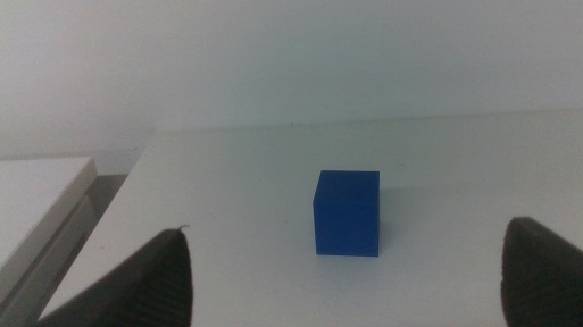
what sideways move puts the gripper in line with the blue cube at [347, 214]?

right 10mm

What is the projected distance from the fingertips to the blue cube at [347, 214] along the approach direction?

approx. 246mm

